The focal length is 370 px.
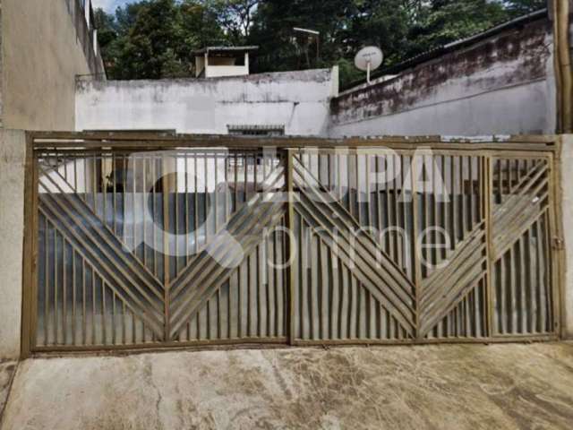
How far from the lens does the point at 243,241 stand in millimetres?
3182

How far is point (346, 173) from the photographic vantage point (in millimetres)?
3268

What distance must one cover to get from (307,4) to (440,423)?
20.3m

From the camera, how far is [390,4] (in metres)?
18.8

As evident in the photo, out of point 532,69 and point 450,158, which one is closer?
point 450,158

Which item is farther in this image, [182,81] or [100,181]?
[182,81]

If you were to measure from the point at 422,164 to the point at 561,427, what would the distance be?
7.03 ft

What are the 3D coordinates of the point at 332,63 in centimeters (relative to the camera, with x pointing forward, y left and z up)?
(1816, -229, 754)

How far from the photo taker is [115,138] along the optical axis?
3.00 meters

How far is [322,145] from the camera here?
3201 millimetres

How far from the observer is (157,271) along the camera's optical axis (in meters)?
3.09

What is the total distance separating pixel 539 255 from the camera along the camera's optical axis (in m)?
3.40

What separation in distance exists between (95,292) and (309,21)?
19.1 meters

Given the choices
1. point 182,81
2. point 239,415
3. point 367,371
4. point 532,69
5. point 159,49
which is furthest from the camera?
point 159,49

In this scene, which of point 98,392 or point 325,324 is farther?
point 325,324

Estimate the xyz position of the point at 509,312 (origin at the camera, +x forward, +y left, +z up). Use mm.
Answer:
(3379, -2064, -898)

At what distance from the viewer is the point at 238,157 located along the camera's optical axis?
10.7 feet

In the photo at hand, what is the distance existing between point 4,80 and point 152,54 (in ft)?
56.2

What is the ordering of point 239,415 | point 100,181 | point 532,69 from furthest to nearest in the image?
1. point 532,69
2. point 100,181
3. point 239,415

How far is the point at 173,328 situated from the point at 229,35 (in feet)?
69.0

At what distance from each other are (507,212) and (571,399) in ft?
5.09

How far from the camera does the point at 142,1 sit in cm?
2023

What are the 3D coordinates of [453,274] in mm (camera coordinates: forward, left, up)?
(3330, -1521, -542)
